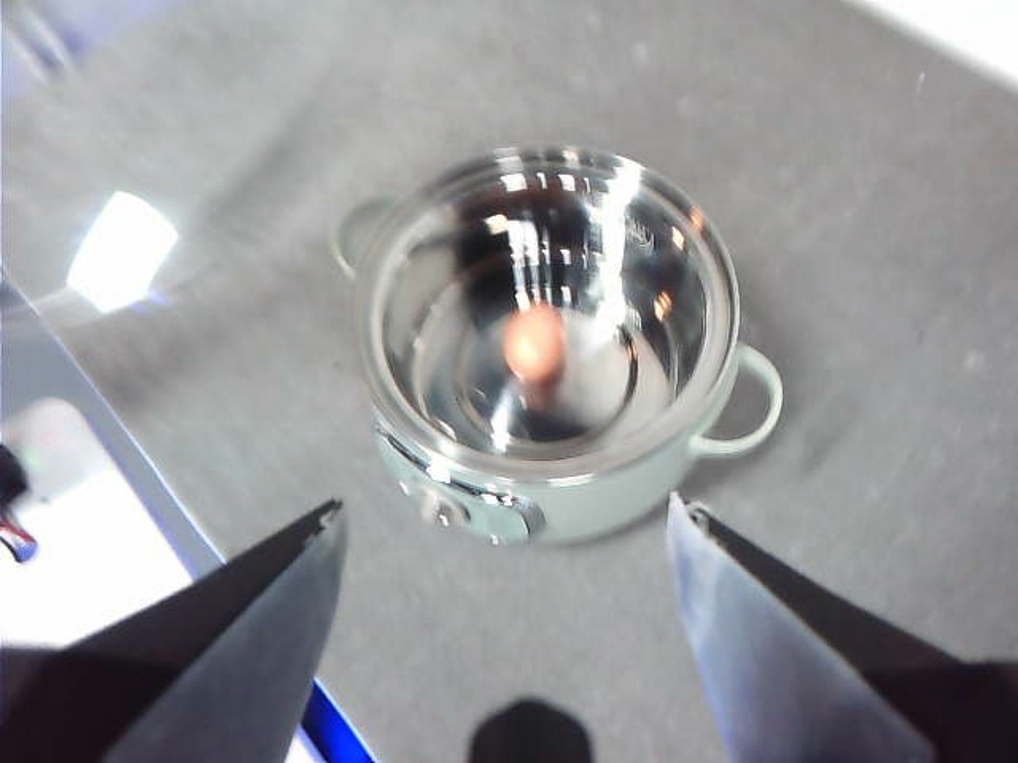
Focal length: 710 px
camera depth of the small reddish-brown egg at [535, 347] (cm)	47.5
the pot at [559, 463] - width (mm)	230
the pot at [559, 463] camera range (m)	0.392
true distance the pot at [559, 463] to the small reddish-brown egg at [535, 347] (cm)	10.8
